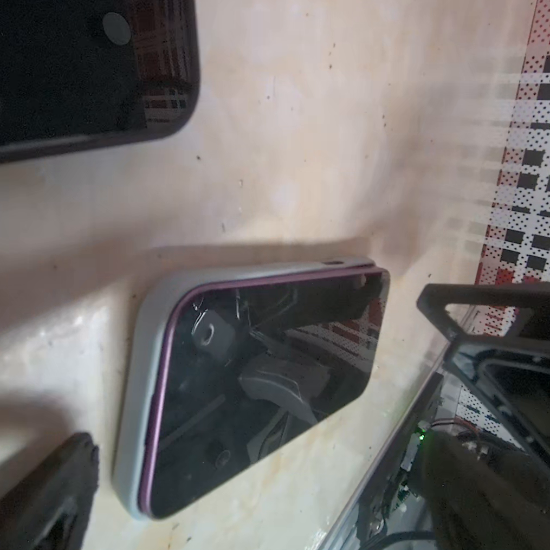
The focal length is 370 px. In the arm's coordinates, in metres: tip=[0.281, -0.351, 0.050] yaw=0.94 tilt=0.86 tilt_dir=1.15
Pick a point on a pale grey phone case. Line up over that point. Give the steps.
Pale grey phone case: pixel (147, 354)
Where the gripper would land: (192, 410)
Offset right in the picture ≈ -0.010 m
Offset up in the picture ≈ 0.021 m
Picture right, in the arm's axes = (cos(yaw), sin(yaw)) = (cos(0.94), sin(0.94)) = (0.590, 0.808)
Picture up, in the arm's axes = (-sin(yaw), cos(yaw)) = (-0.808, 0.590)
Move = offset right · picture right + offset up · picture up = -0.010 · (0.590, 0.808) + 0.021 · (-0.808, 0.590) = (-0.023, 0.004) m
Goal = tip + move = (0.281, -0.351) + (-0.023, 0.004) = (0.258, -0.347) m
Distance to move = √((-0.023)² + 0.004²) = 0.023 m
Already lined up (within 0.02 m)? 0.023 ≥ 0.02, so no
